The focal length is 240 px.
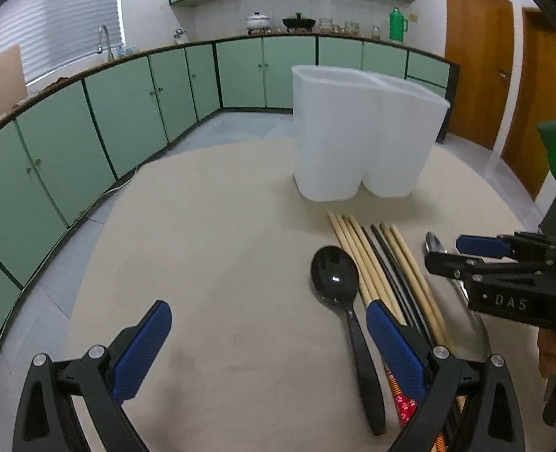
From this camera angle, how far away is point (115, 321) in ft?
0.44

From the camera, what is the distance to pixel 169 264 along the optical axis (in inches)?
6.86

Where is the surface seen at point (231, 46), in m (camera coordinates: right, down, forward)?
(-0.385, -1.586, 1.619)

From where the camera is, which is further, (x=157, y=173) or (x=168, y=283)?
(x=157, y=173)

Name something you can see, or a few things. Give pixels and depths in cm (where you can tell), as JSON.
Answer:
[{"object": "white two-compartment holder", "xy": [361, 135], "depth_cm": 16.6}, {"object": "metal spoon", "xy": [436, 244], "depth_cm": 17.6}, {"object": "beige table", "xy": [210, 254], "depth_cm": 18.1}, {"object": "green flask", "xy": [398, 23]}, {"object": "black spoon", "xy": [341, 293], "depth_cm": 14.6}]

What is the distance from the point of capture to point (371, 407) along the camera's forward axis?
0.09 meters

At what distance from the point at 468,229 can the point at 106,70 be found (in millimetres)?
1526

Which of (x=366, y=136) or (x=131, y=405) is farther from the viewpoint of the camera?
(x=366, y=136)

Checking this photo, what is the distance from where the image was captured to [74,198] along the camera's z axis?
2.888 feet

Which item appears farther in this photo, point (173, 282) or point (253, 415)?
point (173, 282)

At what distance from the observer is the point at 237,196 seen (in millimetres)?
233

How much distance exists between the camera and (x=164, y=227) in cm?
20.7

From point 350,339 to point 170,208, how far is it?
7.94 inches

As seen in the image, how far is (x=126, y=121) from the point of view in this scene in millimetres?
1081

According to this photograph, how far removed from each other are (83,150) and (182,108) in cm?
87.0

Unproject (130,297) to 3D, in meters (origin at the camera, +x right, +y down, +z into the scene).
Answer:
(-0.112, 0.054, 0.151)

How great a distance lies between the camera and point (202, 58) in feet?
5.06

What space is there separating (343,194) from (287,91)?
1970 mm
